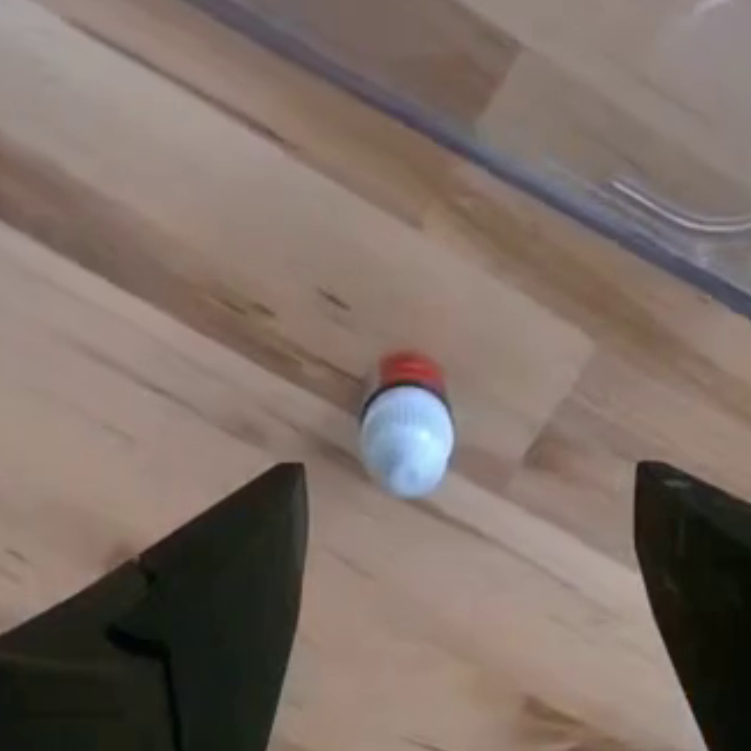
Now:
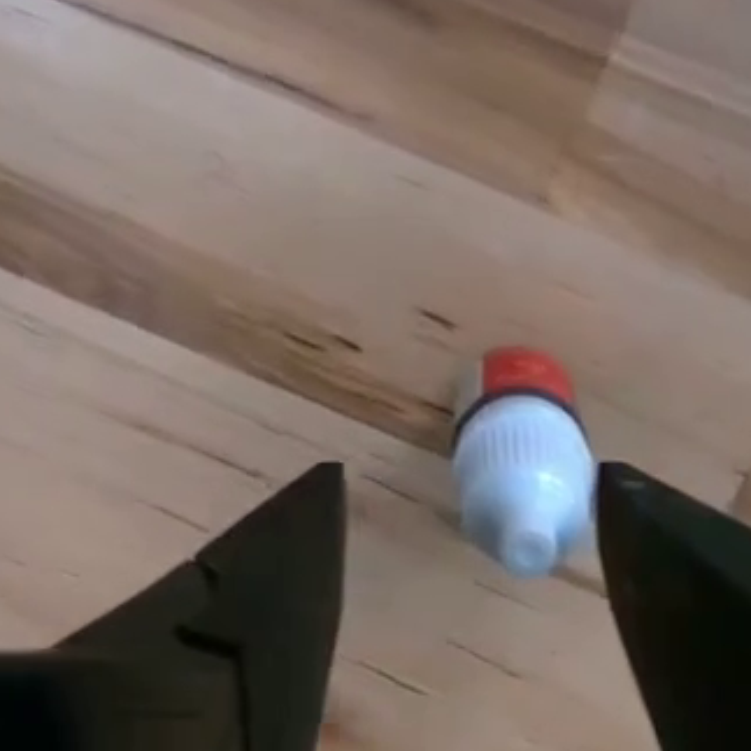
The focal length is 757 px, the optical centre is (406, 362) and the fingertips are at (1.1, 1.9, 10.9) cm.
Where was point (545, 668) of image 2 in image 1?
[381, 569]
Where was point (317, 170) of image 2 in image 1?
[253, 179]
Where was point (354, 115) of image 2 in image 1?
[287, 143]
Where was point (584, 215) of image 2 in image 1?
[445, 239]
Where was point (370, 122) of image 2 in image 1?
[298, 150]
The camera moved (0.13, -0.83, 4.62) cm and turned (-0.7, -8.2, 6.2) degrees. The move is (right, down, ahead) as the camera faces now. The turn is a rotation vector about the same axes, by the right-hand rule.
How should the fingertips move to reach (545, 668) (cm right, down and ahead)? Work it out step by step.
Match in image 1: (381, 569)
Lens distortion: small
Corrected for the turn = (381, 569) rotated by (0.7, 8.2, -6.2) degrees = (512, 556)
Shift in y = 556 - 668 = -112 px
Pixels from centre = 556 - 362 = 194 px
Depth = (focal length * move down - pixels from centre * move ahead) / shift = (757 * (-0.83) - 194 * 4.62) / (-112) = (-628.31 - 896.28) / (-112) = -1524.59 / (-112) = 13.6 cm
Right of the camera = (x - centre x) * depth / focal length = (545 - 406) * 13.6 / 757 = 2.5 cm
Down from the camera = (y - centre y) * depth / focal length = (668 - 362) * 13.6 / 757 = 5.5 cm
Offset = (right, down, depth) - fingertips = (2.5, 5.5, 13.6) - (1.1, 1.9, 10.9) = (1.4, 3.6, 2.7) cm
Between the fingers? no
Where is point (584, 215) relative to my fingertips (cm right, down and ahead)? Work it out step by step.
Match in image 1: (445, 239)
Lens distortion: small
Corrected for the turn = (445, 239) rotated by (0.7, 8.2, -6.2) degrees = (541, 218)
Shift in x = 541 - 584 = -43 px
Pixels from centre = 541 - 406 = 135 px
Depth = (focal length * move right - pixels from centre * move ahead) / shift = (757 * 0.13 - 135 * 4.62) / (-43) = (98.41 - 623.7) / (-43) = -525.29 / (-43) = 12.2 cm
Right of the camera = (x - centre x) * depth / focal length = (584 - 406) * 12.2 / 757 = 2.9 cm
Down from the camera = (y - centre y) * depth / focal length = (215 - 362) * 12.2 / 757 = -2.4 cm
Offset = (right, down, depth) - fingertips = (2.9, -2.4, 12.2) - (1.1, 1.9, 10.9) = (1.8, -4.3, 1.3) cm
Between the fingers? no
